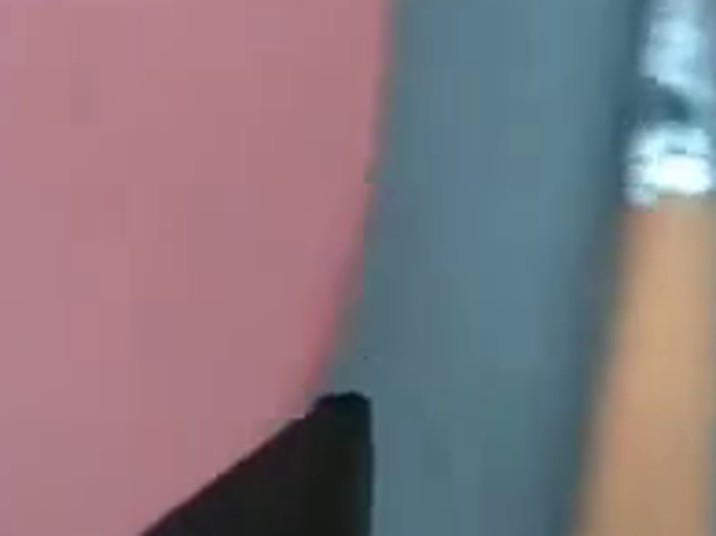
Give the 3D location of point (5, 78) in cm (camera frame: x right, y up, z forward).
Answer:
(-2.9, 1.6, 10.2)

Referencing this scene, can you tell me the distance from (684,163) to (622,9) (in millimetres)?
18

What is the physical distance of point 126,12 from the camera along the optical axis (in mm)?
102

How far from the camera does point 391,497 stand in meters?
0.13

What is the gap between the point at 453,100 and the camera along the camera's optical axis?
0.12 metres

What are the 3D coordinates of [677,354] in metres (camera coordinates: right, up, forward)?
(0.034, -0.009, 0.122)

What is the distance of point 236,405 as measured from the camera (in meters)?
0.10

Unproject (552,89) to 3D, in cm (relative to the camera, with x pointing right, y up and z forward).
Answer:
(2.1, 1.9, 12.7)

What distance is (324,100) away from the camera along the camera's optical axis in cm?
10.1

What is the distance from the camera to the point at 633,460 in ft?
0.40

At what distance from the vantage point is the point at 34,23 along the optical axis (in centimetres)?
10.2

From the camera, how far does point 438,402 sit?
0.417ft

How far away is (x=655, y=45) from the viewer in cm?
12.7

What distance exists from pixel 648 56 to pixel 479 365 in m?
0.04
